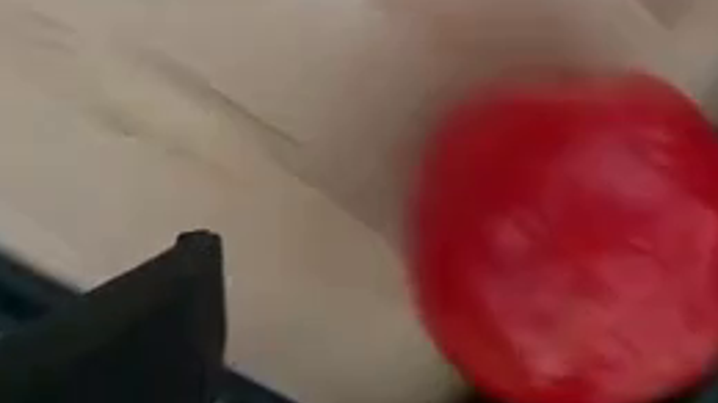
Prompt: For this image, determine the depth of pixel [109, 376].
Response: The camera is 3.2in from pixel [109, 376].

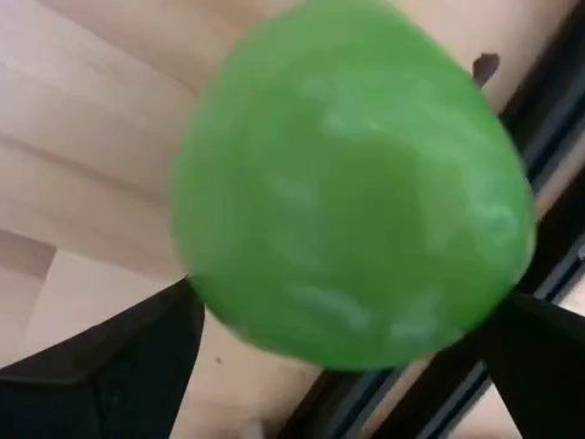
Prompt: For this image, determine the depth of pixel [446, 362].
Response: The camera is 6.8in from pixel [446, 362].

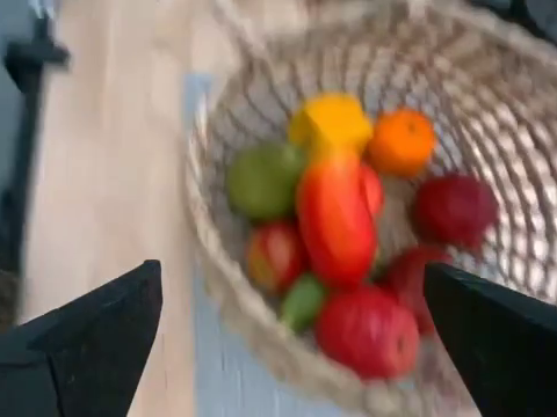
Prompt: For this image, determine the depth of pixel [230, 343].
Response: The camera is 13.5in from pixel [230, 343].

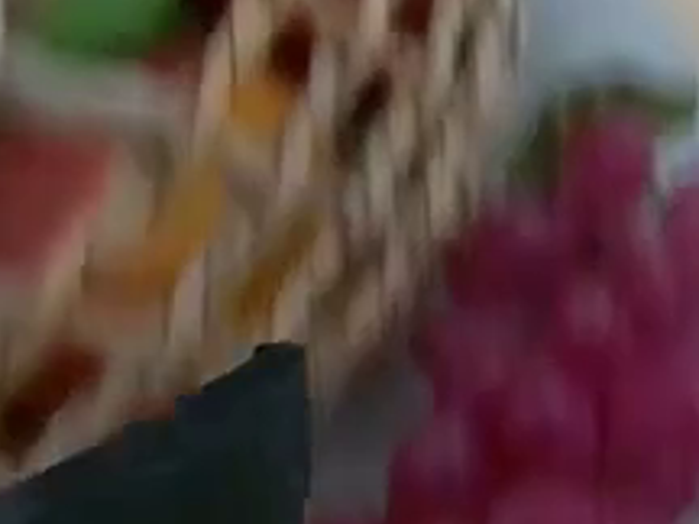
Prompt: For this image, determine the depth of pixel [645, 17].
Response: The camera is 11.3in from pixel [645, 17].

